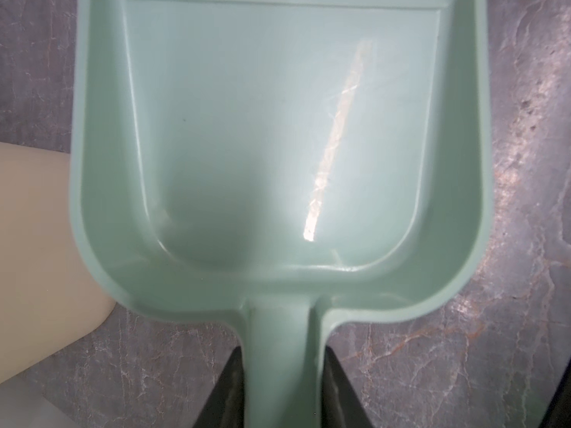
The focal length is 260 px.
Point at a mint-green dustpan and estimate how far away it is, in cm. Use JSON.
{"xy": [277, 137], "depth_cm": 11.2}
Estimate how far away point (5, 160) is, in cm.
20.2
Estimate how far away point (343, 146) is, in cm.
11.2
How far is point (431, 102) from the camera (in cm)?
10.9
